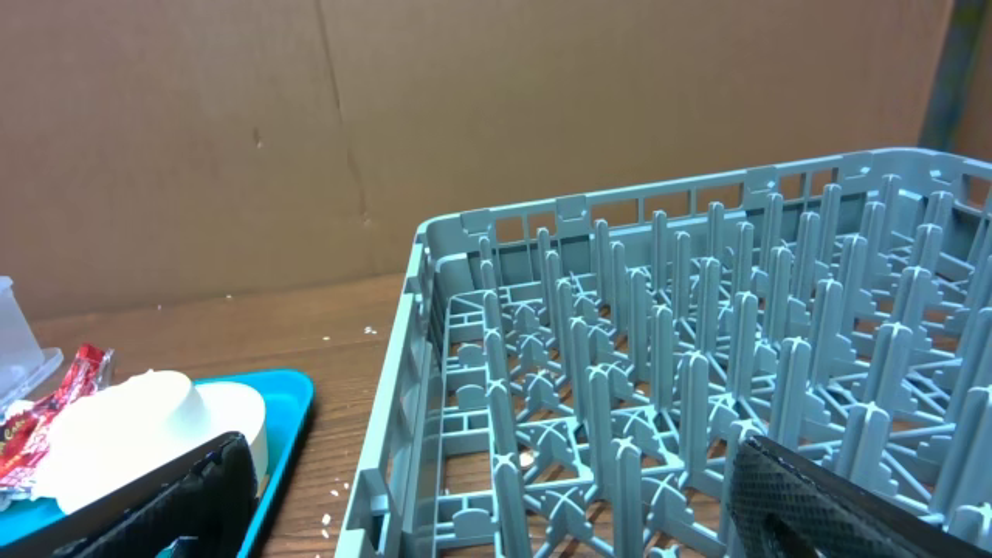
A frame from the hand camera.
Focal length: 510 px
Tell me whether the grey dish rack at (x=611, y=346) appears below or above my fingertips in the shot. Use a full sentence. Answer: The grey dish rack at (x=611, y=346) appears above the fingertips in the shot.
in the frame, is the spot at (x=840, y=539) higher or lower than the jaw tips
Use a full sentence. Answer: The spot at (x=840, y=539) is lower in the frame.
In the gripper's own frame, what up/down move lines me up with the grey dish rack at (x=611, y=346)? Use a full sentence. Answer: The up/down offset of the grey dish rack at (x=611, y=346) from the tool axis, in the tool frame, is 0.145 m down.
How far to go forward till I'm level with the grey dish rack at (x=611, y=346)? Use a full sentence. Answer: Along the tool axis, the grey dish rack at (x=611, y=346) sits beyond the tool tip by 0.270 m.
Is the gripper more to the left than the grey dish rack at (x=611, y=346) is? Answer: yes
